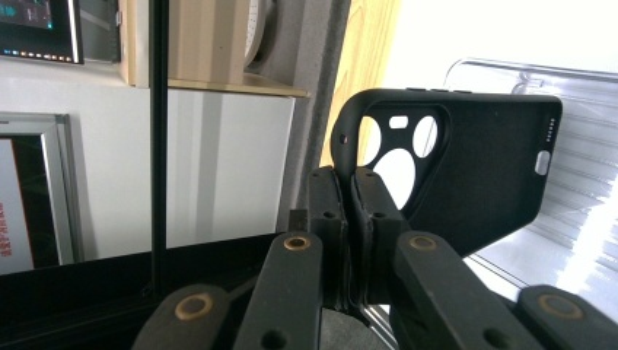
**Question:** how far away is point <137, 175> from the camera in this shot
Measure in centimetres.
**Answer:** around 117.7 centimetres

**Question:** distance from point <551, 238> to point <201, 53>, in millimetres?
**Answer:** around 1224 millimetres

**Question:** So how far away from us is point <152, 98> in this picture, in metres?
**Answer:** around 0.854 metres

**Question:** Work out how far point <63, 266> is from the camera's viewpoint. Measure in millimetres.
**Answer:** around 957 millimetres

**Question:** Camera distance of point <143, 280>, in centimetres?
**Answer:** around 108.9 centimetres

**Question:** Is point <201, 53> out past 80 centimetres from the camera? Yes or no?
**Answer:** yes

